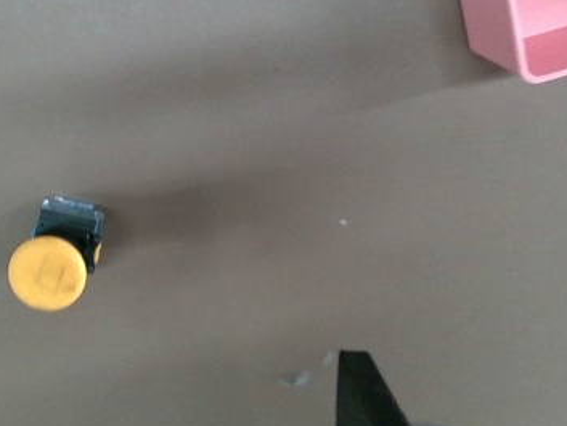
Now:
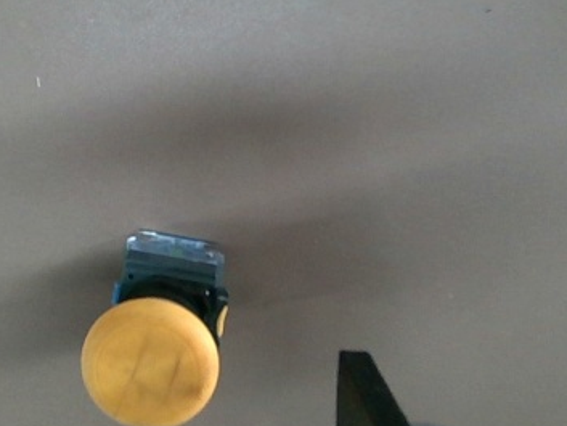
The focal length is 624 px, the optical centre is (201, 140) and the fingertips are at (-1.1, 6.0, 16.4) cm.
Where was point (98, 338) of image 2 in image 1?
[18, 258]
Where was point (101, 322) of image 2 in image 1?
[20, 249]
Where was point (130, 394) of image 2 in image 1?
[35, 289]
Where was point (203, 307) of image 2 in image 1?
[84, 245]
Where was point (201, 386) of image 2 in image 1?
[75, 286]
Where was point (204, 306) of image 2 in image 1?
[85, 244]
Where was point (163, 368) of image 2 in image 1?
[53, 276]
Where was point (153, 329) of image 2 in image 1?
[49, 254]
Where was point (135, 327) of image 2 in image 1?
[39, 252]
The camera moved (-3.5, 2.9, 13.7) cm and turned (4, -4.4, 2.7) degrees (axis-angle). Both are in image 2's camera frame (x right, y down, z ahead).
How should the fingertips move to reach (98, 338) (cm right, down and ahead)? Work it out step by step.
Match in image 1: (18, 258)
Lens distortion: small
Corrected for the turn = (18, 258) rotated by (-4, 4.4, -2.7) degrees = (73, 308)
Shift in y = 308 - 338 = -30 px
Pixels from centre = 308 - 140 = 168 px
Depth = (focal length * move down - pixels from centre * move ahead) / shift = (624 * 2.9 - 168 * 13.7) / (-30) = (1809.6 - 2301.6) / (-30) = -492 / (-30) = 16.4 cm
Right of the camera = (x - centre x) * depth / focal length = (98 - 201) * 16.4 / 624 = -2.7 cm
Down from the camera = (y - centre y) * depth / focal length = (338 - 140) * 16.4 / 624 = 5.2 cm
Offset = (right, down, depth) - fingertips = (-2.7, 5.2, 16.4) - (-1.1, 6.0, 16.4) = (-1.6, -0.8, 0.0) cm
Between the fingers? yes
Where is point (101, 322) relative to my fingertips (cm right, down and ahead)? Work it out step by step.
Match in image 1: (20, 249)
Lens distortion: small
Corrected for the turn = (20, 249) rotated by (-4, 4.4, -2.7) degrees = (75, 299)
Shift in x = 75 - 101 = -26 px
Pixels from centre = 75 - 201 = -126 px
Depth = (focal length * move right - pixels from centre * move ahead) / shift = (624 * (-3.5) - (-126) * 13.7) / (-26) = (-2184 - (-1726.2)) / (-26) = -457.8 / (-26) = 17.6 cm
Right of the camera = (x - centre x) * depth / focal length = (101 - 201) * 17.6 / 624 = -2.8 cm
Down from the camera = (y - centre y) * depth / focal length = (322 - 140) * 17.6 / 624 = 5.1 cm
Offset = (right, down, depth) - fingertips = (-2.8, 5.1, 17.6) - (-1.1, 6.0, 16.4) = (-1.7, -0.9, 1.2) cm
Between the fingers? maybe
